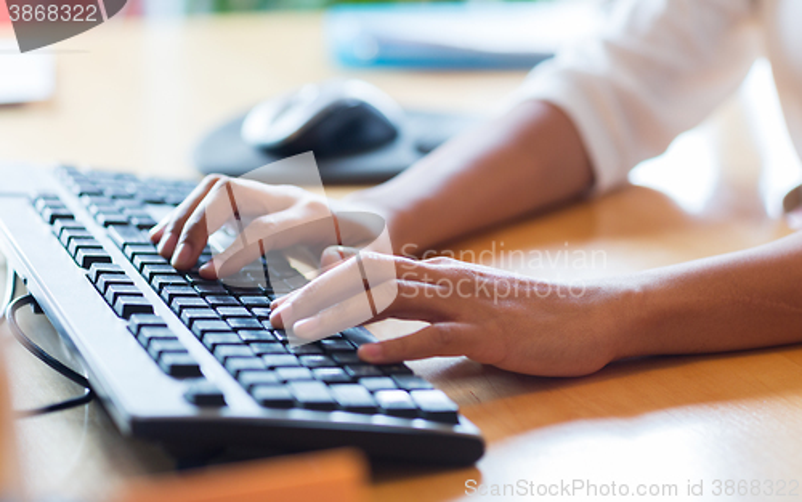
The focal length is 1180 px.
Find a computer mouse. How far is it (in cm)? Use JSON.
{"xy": [324, 119], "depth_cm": 73.8}
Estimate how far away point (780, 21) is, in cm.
66.3
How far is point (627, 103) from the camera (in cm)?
70.4
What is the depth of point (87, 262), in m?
0.50
